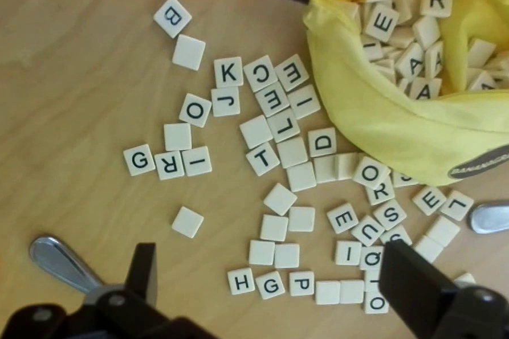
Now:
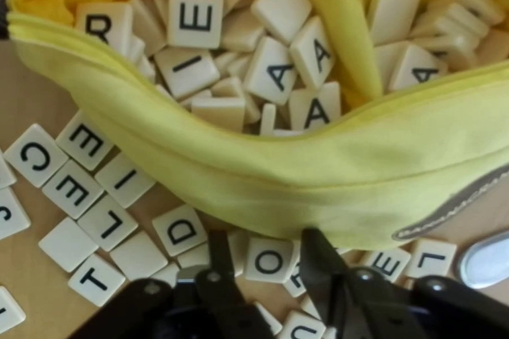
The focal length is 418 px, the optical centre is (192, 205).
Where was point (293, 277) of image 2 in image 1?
[377, 191]
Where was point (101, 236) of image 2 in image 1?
[277, 132]
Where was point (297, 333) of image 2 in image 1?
[366, 229]
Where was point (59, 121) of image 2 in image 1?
[280, 58]
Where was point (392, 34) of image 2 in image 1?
[474, 64]
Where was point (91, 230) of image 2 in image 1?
[273, 126]
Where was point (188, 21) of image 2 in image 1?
[379, 23]
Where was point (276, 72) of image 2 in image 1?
[413, 63]
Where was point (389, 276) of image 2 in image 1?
[430, 209]
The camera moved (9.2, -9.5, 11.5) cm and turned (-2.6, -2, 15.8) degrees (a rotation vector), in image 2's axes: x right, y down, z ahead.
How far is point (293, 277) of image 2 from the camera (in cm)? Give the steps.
Match in image 1: (377, 191)
Lens distortion: small
With the camera's turn undone = (377, 191) rotated by (2.6, 2, -15.8) degrees = (382, 119)
Parallax in y = 119 - 277 = -158 px
Pixels from centre = 119 - 205 = -86 px
Depth = (focal length * move down - pixels from centre * move ahead) / parallax = (418 * (-9.5) - (-86) * 11.5) / (-158) = (-3971 - (-989)) / (-158) = -2982 / (-158) = 18.9 cm
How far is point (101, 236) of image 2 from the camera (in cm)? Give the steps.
Match in image 1: (277, 132)
Lens distortion: small
With the camera's turn undone = (277, 132) rotated by (2.6, 2, -15.8) degrees = (267, 89)
Parallax in x = 267 - 101 = 166 px
Pixels from centre = 267 - 192 = 75 px
Depth = (focal length * move right - pixels from centre * move ahead) / parallax = (418 * 9.2 - 75 * 11.5) / 166 = (3845.6 - 862.5) / 166 = 2983.1 / 166 = 18.0 cm
